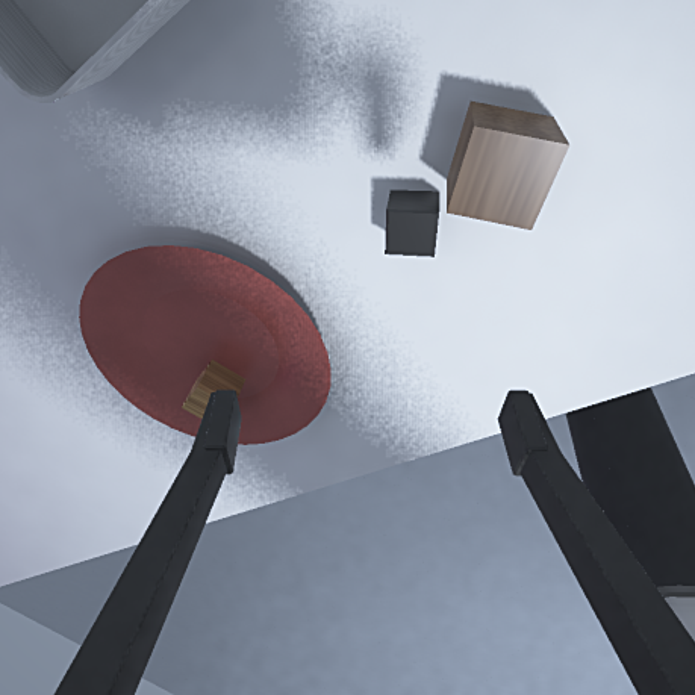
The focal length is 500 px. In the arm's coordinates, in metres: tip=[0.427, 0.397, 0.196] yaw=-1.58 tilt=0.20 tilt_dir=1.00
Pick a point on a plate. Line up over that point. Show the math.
Plate: pixel (197, 323)
Going straight down, the gripper lands at: (397, 228)
Offset right in the image ≈ -0.117 m
Offset up in the image ≈ -0.083 m
Image right, in the arm's axes = (cos(yaw), sin(yaw)) = (cos(-1.58), sin(-1.58)) = (-0.009, -1.000)
Image up, in the arm's axes = (-sin(yaw), cos(yaw)) = (1.000, -0.009)
Move = offset right × image right + offset up × image up = -0.117 × (-0.009, -1.000) + (-0.083) × (1.000, -0.009) = (-0.082, 0.118) m
New position = tip + move = (0.427, 0.397) + (-0.082, 0.118) = (0.345, 0.515) m
Distance to move = √((-0.082)² + 0.118²) = 0.144 m
Already lined up (within 0.02 m)? 0.144 ≥ 0.02, so no
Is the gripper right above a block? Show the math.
Block: pixel (412, 223)
Going straight down, the gripper lands at: (397, 228)
Offset right in the image ≈ 0.007 m
Offset up in the image ≈ 0.003 m
Image right, in the arm's axes = (cos(yaw), sin(yaw)) = (cos(-1.58), sin(-1.58)) = (-0.009, -1.000)
Image up, in the arm's axes = (-sin(yaw), cos(yaw)) = (1.000, -0.009)
Move = offset right × image right + offset up × image up = 0.007 × (-0.009, -1.000) + 0.003 × (1.000, -0.009) = (0.003, -0.007) m
New position = tip + move = (0.427, 0.397) + (0.003, -0.007) = (0.430, 0.390) m
Distance to move = √(0.003² + (-0.007)²) = 0.008 m
Lined up (within 0.02 m)? 0.008 < 0.02, so yes
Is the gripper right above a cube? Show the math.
Cube: pixel (504, 165)
Going straight down, the gripper lands at: (397, 228)
Offset right in the image ≈ 0.039 m
Offset up in the image ≈ 0.034 m
Image right, in the arm's axes = (cos(yaw), sin(yaw)) = (cos(-1.58), sin(-1.58)) = (-0.009, -1.000)
Image up, in the arm's axes = (-sin(yaw), cos(yaw)) = (1.000, -0.009)
Move = offset right × image right + offset up × image up = 0.039 × (-0.009, -1.000) + 0.034 × (1.000, -0.009) = (0.034, -0.039) m
New position = tip + move = (0.427, 0.397) + (0.034, -0.039) = (0.461, 0.358) m
Distance to move = √(0.034² + (-0.039)²) = 0.052 m
Lined up (within 0.02 m)? 0.052 ≥ 0.02, so no
